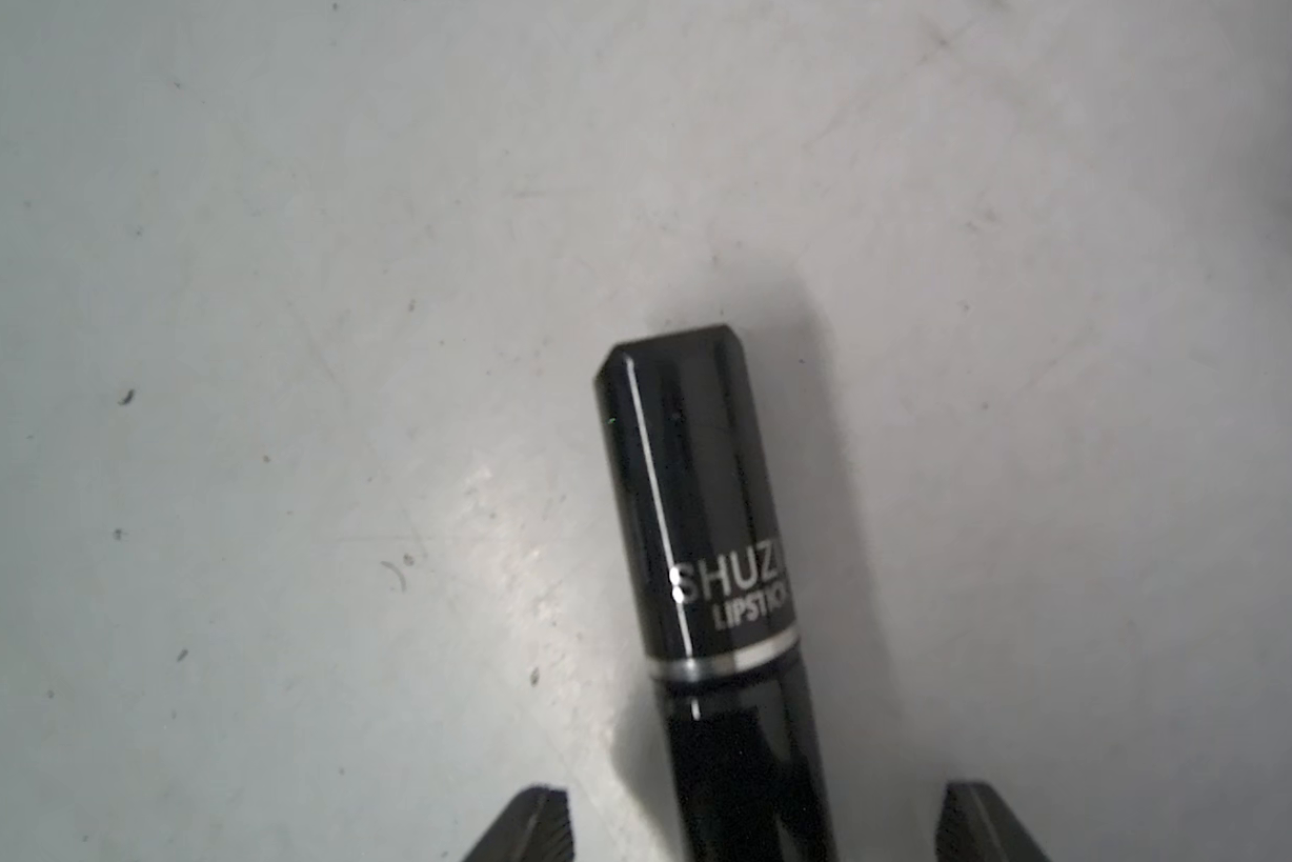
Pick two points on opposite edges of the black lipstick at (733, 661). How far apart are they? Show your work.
Physical span ≈ 1.9 cm
Opposite edges: (653, 677), (798, 650)
Span in the image = √((798 - 653)² + (677 - 650)²) = 147 px
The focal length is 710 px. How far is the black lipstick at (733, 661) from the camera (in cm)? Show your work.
Depth = focal length · physical span / span in the image = 710 · 1.9 / 147 = 9.2 cm
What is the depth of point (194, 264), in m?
0.122
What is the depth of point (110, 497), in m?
0.128
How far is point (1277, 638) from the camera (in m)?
0.088
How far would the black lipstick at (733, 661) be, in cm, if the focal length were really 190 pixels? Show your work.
Depth = focal length · physical span / span in the image = 190 · 1.9 / 147 = 2.5 cm
